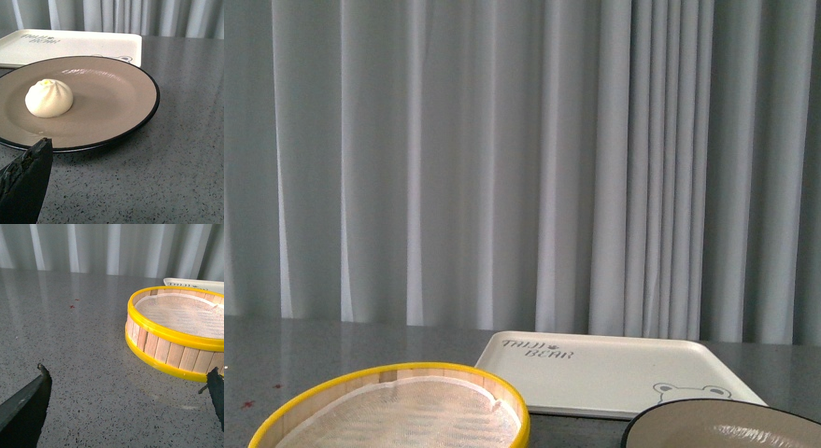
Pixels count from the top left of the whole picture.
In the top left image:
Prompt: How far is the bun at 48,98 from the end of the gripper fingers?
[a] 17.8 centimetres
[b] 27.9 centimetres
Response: [a]

